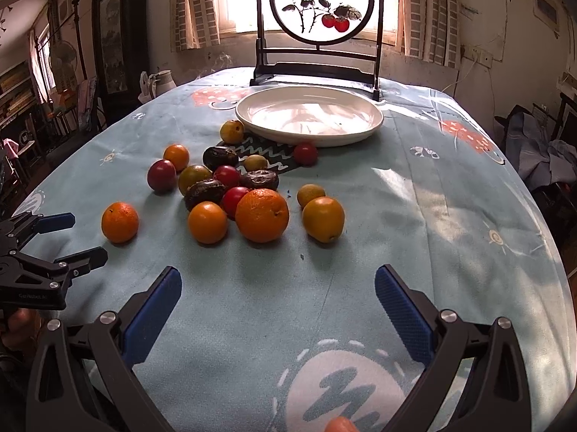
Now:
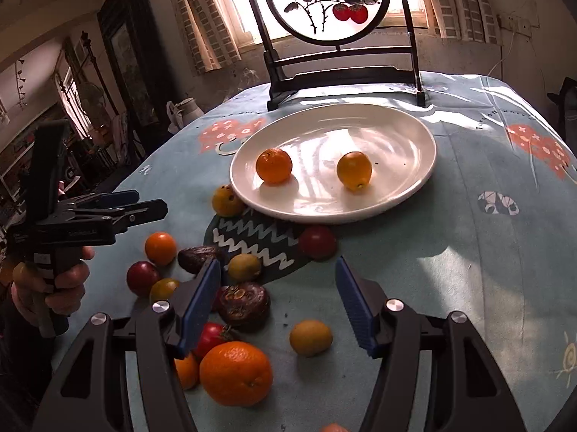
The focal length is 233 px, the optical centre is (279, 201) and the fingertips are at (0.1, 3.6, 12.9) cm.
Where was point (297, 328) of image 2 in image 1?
[302, 188]
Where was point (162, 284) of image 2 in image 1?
[189, 169]
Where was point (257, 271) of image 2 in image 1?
[265, 165]
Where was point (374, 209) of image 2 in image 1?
[344, 135]
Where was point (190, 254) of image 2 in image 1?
[216, 151]
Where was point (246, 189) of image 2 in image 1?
[249, 124]
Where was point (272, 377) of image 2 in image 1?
[289, 217]
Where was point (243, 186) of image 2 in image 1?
[249, 120]
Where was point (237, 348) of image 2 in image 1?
[265, 190]
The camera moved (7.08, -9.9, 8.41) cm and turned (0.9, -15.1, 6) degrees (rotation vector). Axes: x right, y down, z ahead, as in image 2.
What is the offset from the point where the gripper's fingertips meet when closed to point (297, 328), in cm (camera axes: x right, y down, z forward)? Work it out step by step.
In image 1: (302, 188)
Lens distortion: too large to triangulate
Depth ≈ 13.6 cm
Right of the camera ≈ 1.2 cm
Down from the camera ≈ 8.3 cm
Offset = (right, down, depth) − fingertips = (1.2, 8.3, 13.6) − (0.1, 3.6, 12.9) = (1.1, 4.7, 0.7) cm
If I closed now, would that point be between the fingertips? no
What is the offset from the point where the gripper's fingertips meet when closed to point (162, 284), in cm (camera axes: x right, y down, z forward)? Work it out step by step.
In image 1: (189, 169)
Lens distortion: too large to triangulate
Depth ≈ 17.4 cm
Right of the camera ≈ -10.2 cm
Down from the camera ≈ 7.2 cm
Offset = (right, down, depth) − fingertips = (-10.2, 7.2, 17.4) − (0.1, 3.6, 12.9) = (-10.3, 3.6, 4.5) cm
If I closed now, would that point be between the fingertips? no
